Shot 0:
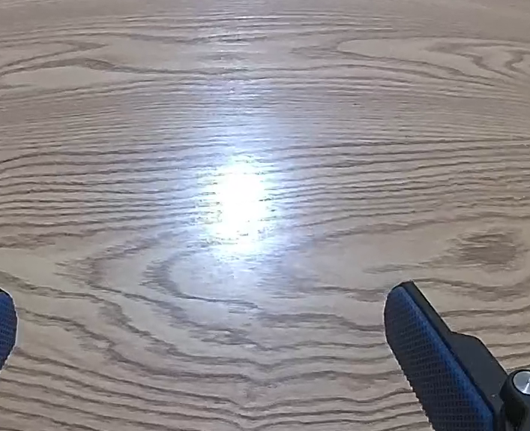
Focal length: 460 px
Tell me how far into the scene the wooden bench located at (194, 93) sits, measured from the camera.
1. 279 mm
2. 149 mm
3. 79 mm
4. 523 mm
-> 1. 279 mm
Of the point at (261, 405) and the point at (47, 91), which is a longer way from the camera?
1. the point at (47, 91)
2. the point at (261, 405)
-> 1. the point at (47, 91)
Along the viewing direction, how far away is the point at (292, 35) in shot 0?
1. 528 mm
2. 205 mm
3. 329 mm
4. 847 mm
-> 3. 329 mm
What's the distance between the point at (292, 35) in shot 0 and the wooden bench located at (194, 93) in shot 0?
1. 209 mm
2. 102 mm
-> 2. 102 mm
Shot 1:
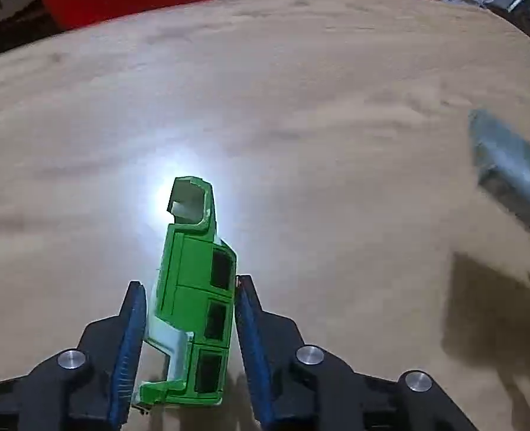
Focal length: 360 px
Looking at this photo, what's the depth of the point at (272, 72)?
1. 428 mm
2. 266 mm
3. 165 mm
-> 2. 266 mm
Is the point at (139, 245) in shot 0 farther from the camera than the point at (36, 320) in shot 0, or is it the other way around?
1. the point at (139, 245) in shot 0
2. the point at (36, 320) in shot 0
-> 1. the point at (139, 245) in shot 0
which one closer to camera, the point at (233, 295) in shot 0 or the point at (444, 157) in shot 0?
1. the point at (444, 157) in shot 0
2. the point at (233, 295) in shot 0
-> 2. the point at (233, 295) in shot 0
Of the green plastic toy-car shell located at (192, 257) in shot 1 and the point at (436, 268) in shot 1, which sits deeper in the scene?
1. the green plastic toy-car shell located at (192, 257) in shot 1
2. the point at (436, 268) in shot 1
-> 2. the point at (436, 268) in shot 1
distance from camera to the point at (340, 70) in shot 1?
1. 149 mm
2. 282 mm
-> 2. 282 mm
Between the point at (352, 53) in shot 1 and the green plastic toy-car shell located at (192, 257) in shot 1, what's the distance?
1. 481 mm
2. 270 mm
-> 2. 270 mm
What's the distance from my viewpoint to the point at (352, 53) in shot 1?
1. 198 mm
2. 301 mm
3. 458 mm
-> 2. 301 mm
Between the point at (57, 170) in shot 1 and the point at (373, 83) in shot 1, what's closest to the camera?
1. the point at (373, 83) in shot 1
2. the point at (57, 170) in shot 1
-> 2. the point at (57, 170) in shot 1
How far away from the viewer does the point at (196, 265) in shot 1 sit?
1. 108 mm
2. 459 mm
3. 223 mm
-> 1. 108 mm
